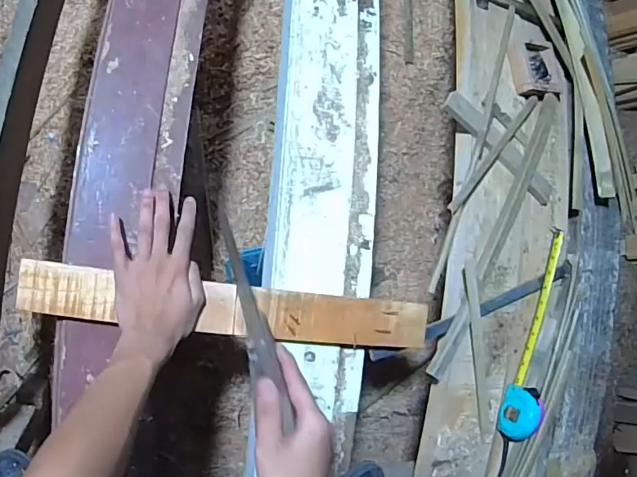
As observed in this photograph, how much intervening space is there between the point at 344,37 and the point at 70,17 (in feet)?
2.50

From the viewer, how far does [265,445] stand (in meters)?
0.39

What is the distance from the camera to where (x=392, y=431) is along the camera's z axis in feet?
4.11

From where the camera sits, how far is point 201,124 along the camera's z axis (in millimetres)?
1027

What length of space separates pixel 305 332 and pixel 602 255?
0.60 metres

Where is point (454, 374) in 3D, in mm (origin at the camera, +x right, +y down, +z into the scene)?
(206, 198, 711)

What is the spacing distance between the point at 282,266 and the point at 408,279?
0.60 metres

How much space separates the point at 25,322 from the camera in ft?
3.23

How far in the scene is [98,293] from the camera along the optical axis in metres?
0.51

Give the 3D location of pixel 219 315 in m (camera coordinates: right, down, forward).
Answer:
(-0.112, 0.088, 0.563)

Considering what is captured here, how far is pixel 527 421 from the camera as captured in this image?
0.69m

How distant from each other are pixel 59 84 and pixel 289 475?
99.3cm

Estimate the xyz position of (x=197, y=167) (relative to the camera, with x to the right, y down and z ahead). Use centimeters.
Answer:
(-25.2, -15.0, 103.0)

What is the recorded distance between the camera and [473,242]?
2.392 feet

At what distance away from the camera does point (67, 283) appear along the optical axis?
0.50 metres

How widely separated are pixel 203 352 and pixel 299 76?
624mm

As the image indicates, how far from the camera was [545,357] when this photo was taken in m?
0.78

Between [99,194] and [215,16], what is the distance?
2.038ft
